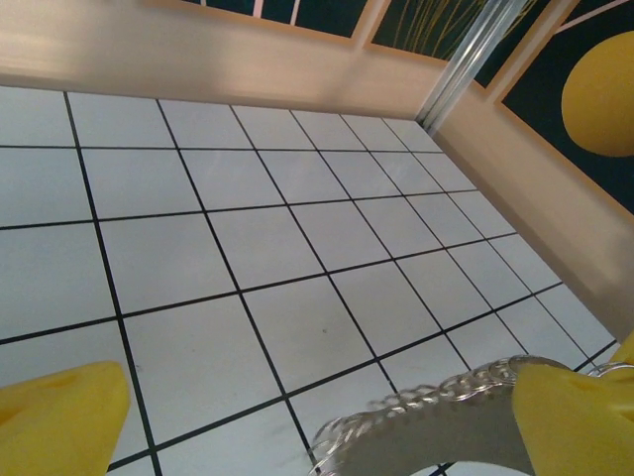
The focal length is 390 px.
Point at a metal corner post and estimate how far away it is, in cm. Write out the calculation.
Pixel: (466, 60)
Edge pixels: (456, 51), (480, 69)
Apparent span = sqrt((480 - 456)^2 + (69 - 51)^2) = 30 px
Real span ≈ 5.7 cm
Distance from the camera = focal length * real span / apparent span = 390 * 5.7 / 30 = 74.1 cm
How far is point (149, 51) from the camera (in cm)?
47.3
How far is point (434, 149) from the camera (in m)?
0.728
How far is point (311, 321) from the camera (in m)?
0.363
